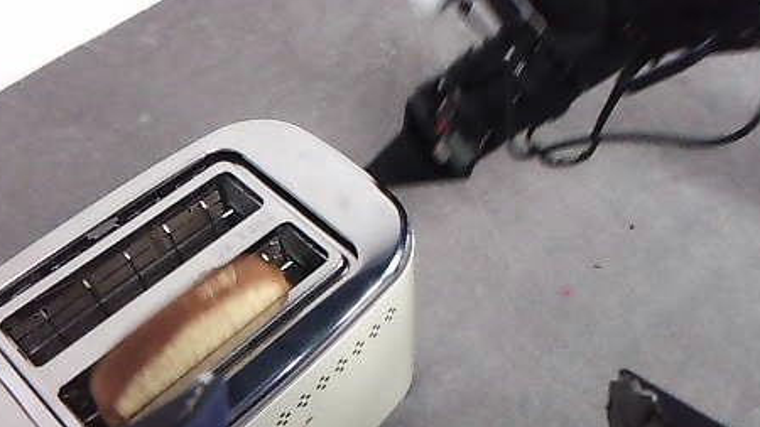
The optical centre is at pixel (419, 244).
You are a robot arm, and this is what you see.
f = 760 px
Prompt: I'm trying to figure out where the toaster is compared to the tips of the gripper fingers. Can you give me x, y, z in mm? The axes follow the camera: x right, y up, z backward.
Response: (-40, -50, -294)

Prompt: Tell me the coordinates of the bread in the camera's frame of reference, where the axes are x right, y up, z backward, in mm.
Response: (-102, -41, -341)

